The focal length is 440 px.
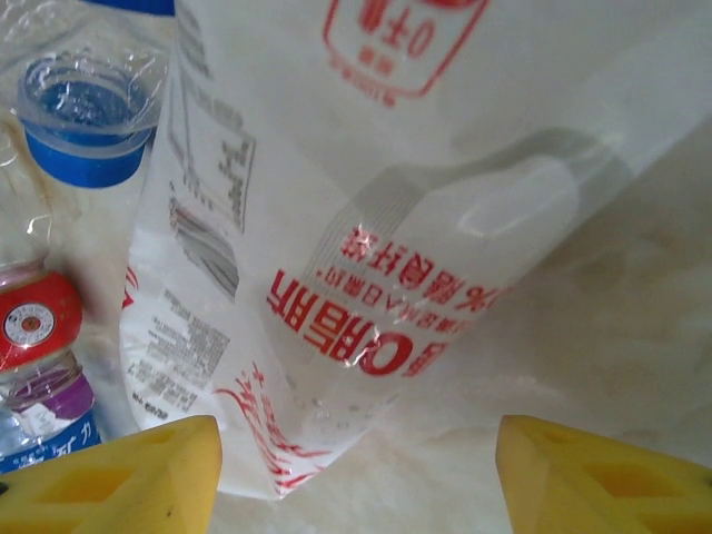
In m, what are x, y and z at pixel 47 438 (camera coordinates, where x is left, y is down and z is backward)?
(0.161, 0.087, -0.226)

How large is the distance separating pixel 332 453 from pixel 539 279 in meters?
0.063

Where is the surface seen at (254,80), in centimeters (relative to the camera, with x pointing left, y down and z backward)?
(1.1, -2.1, -4.7)

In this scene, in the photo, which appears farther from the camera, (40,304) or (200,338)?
(40,304)

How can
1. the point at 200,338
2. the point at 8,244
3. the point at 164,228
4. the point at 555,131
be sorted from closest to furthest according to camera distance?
the point at 555,131
the point at 164,228
the point at 200,338
the point at 8,244

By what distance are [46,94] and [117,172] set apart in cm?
2.5

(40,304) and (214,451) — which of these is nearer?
(214,451)

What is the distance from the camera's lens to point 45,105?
112mm

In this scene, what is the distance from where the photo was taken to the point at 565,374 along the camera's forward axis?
96 millimetres

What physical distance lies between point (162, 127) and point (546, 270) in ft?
0.260

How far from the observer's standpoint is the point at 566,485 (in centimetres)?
6.5

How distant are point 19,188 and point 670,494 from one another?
0.247m

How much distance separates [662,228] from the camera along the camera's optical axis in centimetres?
7.7

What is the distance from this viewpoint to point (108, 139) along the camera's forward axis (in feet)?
0.385

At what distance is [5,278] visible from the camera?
0.593ft

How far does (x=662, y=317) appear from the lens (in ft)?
0.269

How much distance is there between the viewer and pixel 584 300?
88 mm

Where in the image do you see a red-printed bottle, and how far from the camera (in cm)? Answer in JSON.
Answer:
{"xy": [367, 223], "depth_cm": 5.7}
